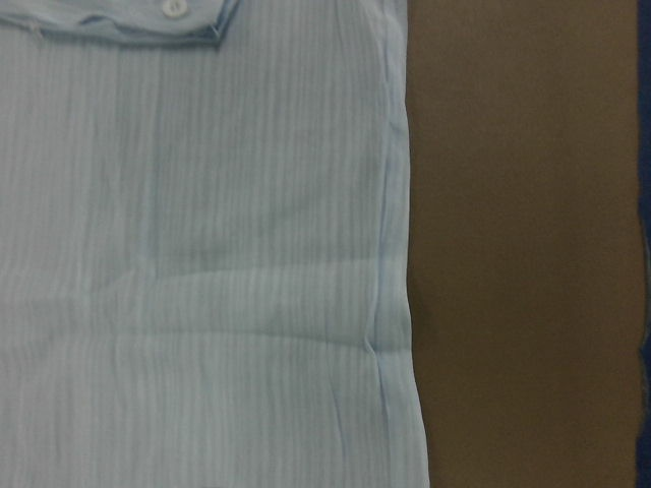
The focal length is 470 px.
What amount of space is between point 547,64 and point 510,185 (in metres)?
0.062

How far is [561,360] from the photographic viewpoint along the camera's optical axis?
0.216 meters

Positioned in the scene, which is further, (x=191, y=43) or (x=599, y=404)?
(x=191, y=43)

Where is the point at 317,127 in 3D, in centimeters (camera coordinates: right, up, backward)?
(-0.4, 5.7, -23.2)

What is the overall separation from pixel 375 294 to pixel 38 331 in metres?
0.168

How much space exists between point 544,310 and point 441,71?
124 mm

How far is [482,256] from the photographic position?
0.222 metres

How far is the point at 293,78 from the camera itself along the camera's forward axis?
0.234 meters

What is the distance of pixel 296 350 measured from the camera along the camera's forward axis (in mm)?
224

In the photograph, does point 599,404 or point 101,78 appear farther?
point 101,78

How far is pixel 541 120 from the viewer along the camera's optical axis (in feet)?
0.738

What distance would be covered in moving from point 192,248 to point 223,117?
6.7 centimetres

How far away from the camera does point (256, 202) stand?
0.231 m

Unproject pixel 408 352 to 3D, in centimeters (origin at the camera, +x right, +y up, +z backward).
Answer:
(3.8, -5.2, -22.1)

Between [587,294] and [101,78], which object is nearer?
[587,294]

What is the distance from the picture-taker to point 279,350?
0.737 feet

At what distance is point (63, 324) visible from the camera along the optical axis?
0.233m

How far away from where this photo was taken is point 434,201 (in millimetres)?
226

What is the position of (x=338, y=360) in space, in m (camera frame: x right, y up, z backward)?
(0.005, -0.056, -0.223)

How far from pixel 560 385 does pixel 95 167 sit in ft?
0.816

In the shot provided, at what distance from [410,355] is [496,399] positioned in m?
0.044
